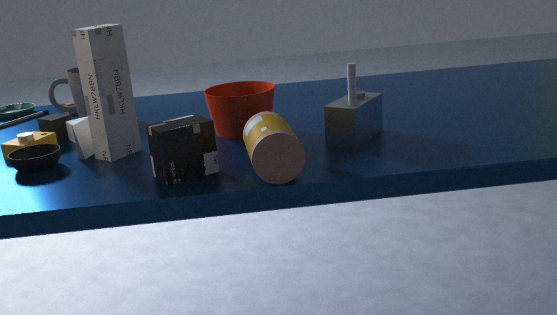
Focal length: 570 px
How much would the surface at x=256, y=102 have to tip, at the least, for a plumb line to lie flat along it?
8°
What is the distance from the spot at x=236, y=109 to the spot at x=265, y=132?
18 cm
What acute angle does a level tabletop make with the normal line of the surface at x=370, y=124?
0°
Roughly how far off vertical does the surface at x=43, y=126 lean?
0°
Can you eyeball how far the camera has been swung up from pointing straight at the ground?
71°
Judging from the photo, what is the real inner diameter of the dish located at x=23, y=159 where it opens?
7 cm
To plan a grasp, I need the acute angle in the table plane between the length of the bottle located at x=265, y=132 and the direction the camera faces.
8°
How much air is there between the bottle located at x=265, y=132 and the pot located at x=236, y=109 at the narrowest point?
4 cm
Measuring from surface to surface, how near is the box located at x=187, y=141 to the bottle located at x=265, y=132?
4 cm
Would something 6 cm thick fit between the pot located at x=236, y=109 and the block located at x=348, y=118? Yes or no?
yes
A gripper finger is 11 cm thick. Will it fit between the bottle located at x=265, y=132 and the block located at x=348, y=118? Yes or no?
no
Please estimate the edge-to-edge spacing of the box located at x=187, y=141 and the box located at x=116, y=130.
10 cm
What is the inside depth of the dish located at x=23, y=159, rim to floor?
2 cm
